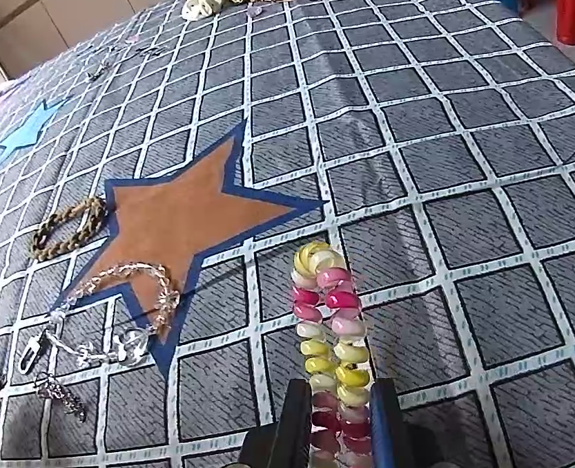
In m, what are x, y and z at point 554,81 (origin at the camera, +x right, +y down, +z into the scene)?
(0.163, -0.103, 0.217)

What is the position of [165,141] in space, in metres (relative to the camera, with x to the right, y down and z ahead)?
(-0.086, -0.066, 0.286)

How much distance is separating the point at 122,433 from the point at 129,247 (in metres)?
0.10

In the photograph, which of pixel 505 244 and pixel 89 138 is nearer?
pixel 505 244

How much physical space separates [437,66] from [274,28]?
171 millimetres

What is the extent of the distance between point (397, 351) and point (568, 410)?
67 millimetres

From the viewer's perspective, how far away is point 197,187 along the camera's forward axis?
24.1cm

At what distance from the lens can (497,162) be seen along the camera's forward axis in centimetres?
18.8

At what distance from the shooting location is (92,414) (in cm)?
16.8

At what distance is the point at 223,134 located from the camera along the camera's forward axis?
270mm

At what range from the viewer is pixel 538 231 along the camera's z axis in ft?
0.52

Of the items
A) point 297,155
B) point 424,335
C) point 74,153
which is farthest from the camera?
point 74,153

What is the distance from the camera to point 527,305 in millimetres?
141

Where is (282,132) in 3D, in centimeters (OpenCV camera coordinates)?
(-0.4, -6.1, 25.1)

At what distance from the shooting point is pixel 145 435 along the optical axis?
0.503 ft

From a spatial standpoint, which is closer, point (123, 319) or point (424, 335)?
point (424, 335)

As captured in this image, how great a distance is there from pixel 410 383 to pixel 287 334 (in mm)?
51

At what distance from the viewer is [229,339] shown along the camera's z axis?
17.2 cm

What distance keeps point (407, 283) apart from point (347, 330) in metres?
0.06

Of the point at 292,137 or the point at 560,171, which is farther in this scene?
the point at 292,137

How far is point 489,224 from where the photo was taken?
16.8 cm

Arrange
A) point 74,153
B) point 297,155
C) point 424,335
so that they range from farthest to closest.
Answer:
point 74,153
point 297,155
point 424,335

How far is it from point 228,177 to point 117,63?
0.32 meters
